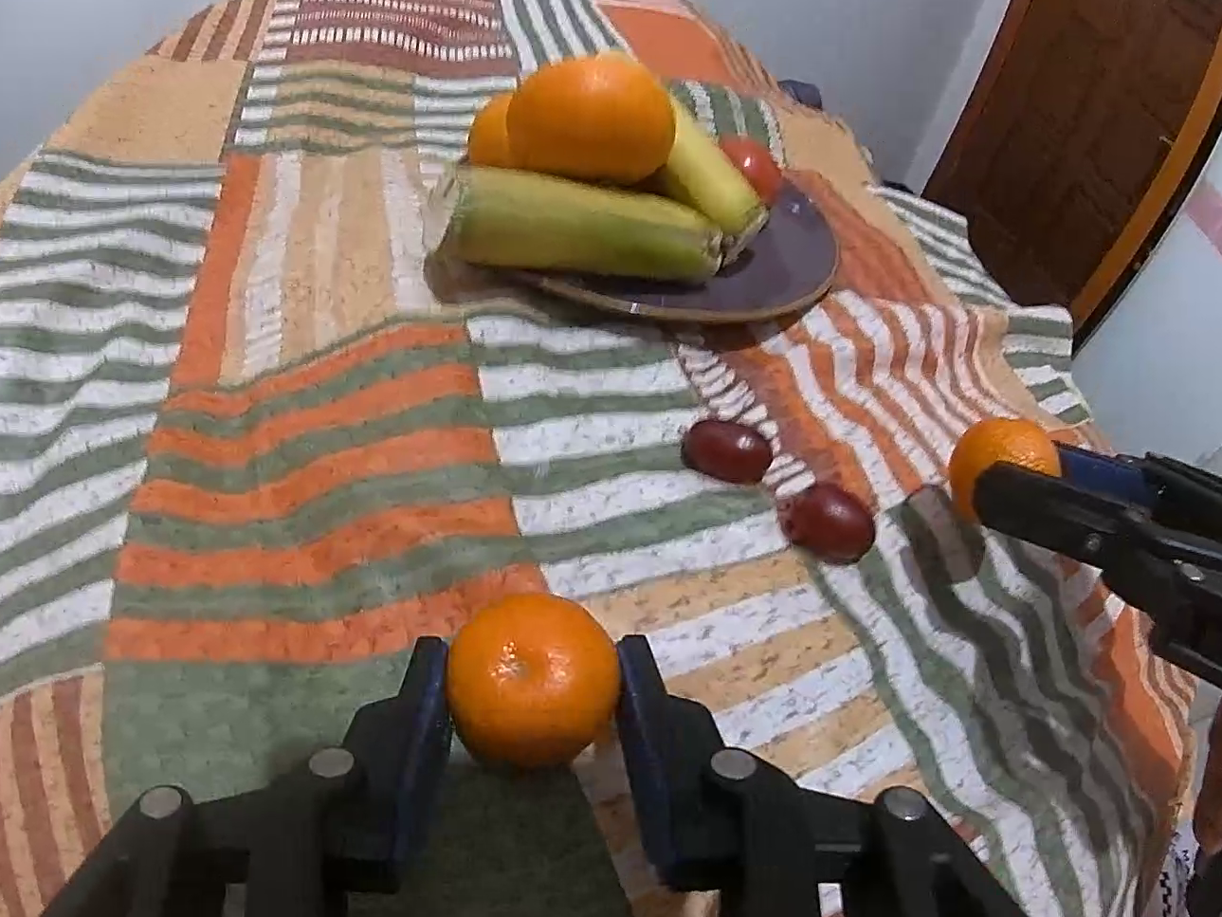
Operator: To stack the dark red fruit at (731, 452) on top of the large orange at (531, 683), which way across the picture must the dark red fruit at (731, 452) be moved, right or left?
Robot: left
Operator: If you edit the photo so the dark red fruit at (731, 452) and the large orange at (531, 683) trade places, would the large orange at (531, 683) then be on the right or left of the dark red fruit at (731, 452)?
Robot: right
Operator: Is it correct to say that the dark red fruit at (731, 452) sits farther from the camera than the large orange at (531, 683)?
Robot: yes
